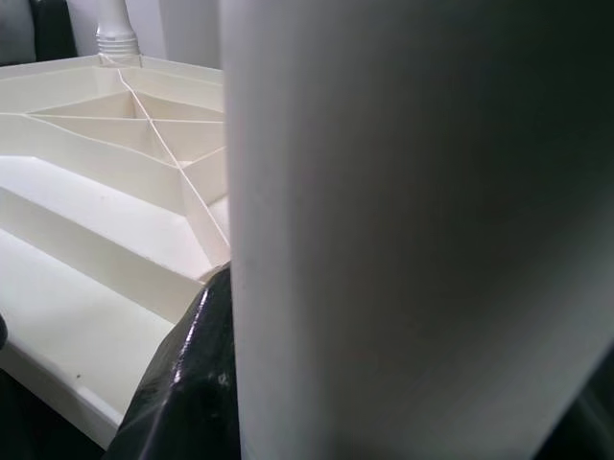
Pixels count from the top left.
Checking: how far is the spot at pixel <58, 118> from my camera right now (inches)? Roughly is fine. Leave out the unit.
Answer:
11
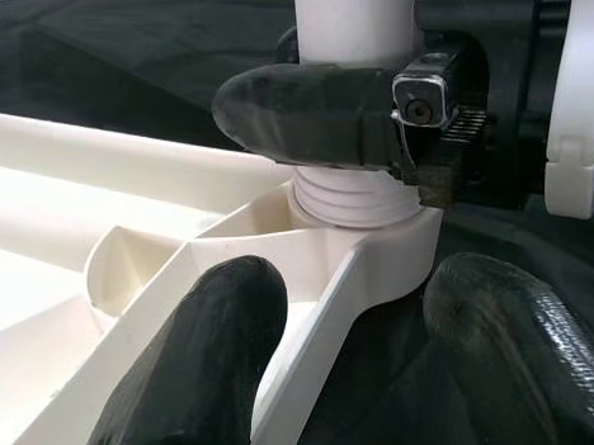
Checking: how far is the spot at pixel <501, 13> from my camera right now (inches)? Roughly is fine. Leave out the unit.
Answer:
4
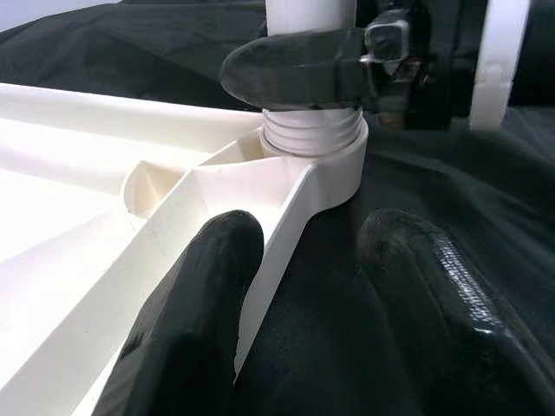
Checking: how far is the spot at pixel <96, 279> from my camera right now (inches)? Roughly is fine. Leave out the unit.
Answer:
3
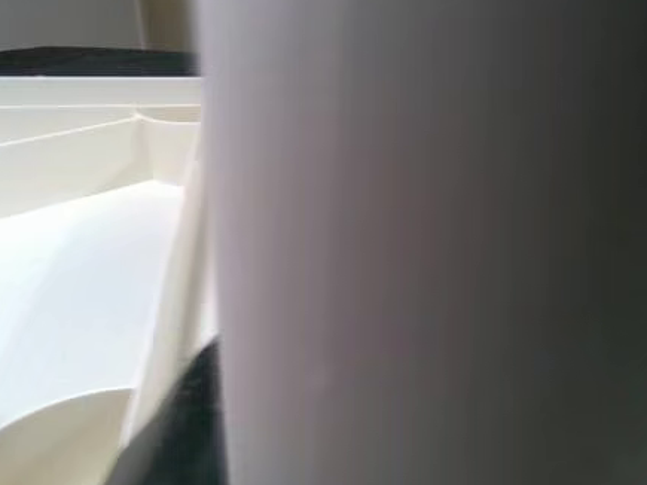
Checking: how far is the spot at pixel <348, 438> from my camera right now (inches)? Roughly is fine. Leave out the unit.
Answer:
2
